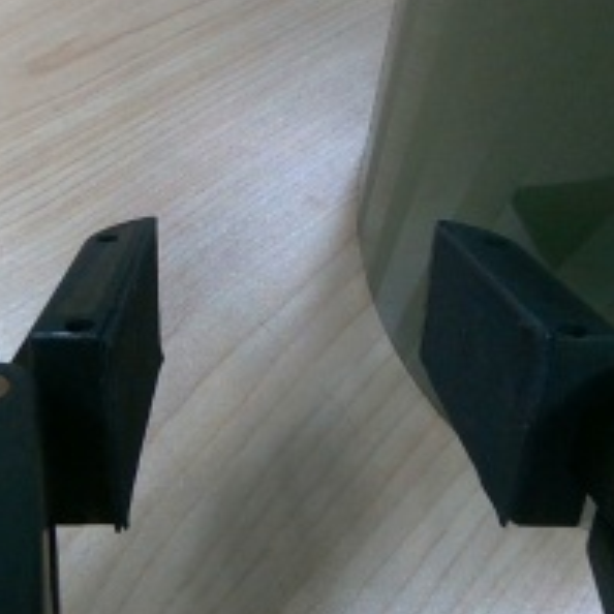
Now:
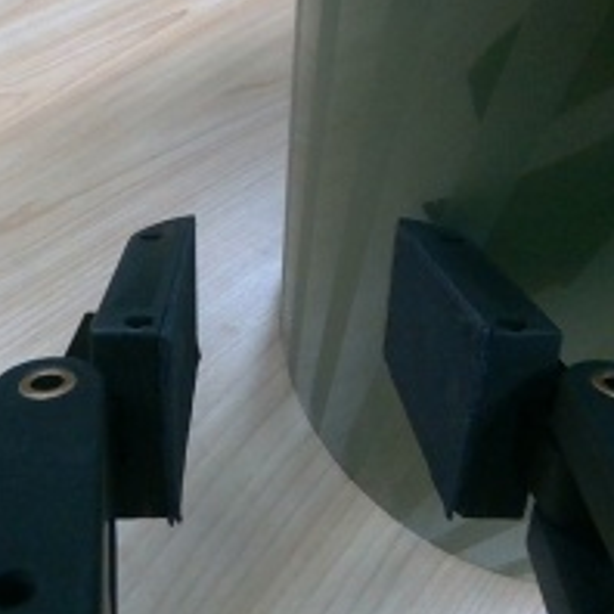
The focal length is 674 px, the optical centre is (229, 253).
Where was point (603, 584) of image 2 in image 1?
on the gripper
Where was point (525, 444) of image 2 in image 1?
on the gripper
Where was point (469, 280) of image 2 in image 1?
on the gripper
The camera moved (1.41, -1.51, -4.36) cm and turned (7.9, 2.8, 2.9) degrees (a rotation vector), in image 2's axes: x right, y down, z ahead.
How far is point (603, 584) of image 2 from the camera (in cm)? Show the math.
Match in image 1: it moves with the camera, so can't triangulate
Depth ≈ 6.7 cm
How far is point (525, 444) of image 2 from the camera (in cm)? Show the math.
Match in image 1: it moves with the camera, so can't triangulate
Depth ≈ 7.9 cm
